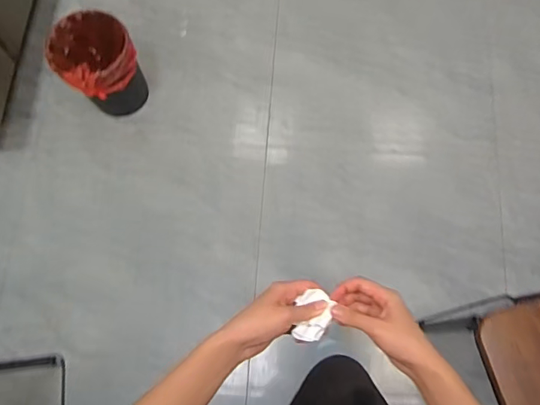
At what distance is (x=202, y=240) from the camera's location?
5.189ft

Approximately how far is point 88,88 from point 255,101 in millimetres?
519

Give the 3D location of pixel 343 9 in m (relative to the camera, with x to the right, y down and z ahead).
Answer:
(0.286, -0.742, 1.850)

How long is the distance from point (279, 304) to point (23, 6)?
1641 mm

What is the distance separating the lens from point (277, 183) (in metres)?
1.602

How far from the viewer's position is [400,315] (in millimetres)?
484

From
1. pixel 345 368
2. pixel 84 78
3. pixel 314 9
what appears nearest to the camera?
pixel 345 368

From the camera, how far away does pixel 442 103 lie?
1641 millimetres

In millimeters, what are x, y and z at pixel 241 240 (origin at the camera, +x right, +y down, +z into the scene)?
(-90, 124, 1554)

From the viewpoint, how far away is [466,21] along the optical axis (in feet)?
5.866

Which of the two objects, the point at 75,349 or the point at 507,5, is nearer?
the point at 75,349

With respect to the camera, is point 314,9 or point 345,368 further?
point 314,9

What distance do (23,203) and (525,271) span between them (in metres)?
1.663

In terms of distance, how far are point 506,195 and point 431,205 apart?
23.6 centimetres

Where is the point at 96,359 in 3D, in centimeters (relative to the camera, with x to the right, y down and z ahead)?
(-52.5, 48.0, 148.6)

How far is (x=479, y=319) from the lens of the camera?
99.5 centimetres

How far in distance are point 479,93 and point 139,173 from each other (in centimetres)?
120.5

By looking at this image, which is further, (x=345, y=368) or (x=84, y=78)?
(x=84, y=78)

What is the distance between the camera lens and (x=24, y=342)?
1460mm

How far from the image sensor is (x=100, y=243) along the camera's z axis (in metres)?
1.572

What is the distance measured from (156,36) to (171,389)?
61.50 inches

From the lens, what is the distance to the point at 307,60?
1738 millimetres

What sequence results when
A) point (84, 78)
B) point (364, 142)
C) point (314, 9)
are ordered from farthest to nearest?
point (314, 9), point (364, 142), point (84, 78)
